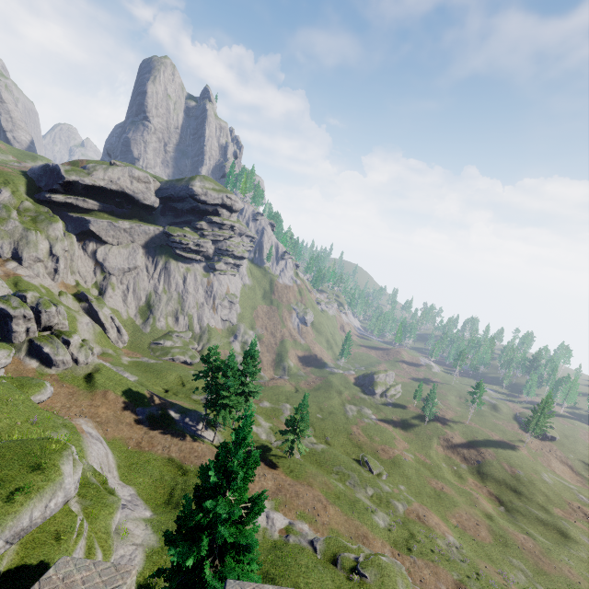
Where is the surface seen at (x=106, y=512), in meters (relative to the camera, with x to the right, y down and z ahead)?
(-12.05, 13.94, 18.86)

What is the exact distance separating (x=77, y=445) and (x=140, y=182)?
6724cm

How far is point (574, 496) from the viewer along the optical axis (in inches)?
2314

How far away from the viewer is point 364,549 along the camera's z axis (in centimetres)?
2725

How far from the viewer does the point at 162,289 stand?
76375mm

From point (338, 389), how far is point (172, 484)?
176ft

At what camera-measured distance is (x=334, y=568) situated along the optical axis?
80.3ft

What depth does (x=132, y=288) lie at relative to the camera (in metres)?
72.2

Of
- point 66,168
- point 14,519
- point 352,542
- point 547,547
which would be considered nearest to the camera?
point 14,519

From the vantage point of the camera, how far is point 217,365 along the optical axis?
39.5m

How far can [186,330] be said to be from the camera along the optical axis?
75.1 meters

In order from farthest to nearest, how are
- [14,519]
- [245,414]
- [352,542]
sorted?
[352,542]
[14,519]
[245,414]

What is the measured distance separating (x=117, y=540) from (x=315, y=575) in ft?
47.3

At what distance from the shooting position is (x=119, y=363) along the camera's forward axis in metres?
54.9

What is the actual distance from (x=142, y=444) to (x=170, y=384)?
22648 millimetres

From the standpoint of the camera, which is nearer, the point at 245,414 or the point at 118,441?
the point at 245,414

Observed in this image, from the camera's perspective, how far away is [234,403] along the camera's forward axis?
39.4m

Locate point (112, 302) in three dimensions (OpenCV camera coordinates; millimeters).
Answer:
(-41776, 1798, 67688)

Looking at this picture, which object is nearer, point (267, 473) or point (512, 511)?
point (267, 473)

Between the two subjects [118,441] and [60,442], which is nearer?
[60,442]

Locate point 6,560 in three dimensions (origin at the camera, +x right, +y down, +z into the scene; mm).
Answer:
(-13672, 12622, 14000)

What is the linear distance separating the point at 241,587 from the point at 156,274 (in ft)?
262

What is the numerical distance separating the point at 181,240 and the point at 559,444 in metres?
113
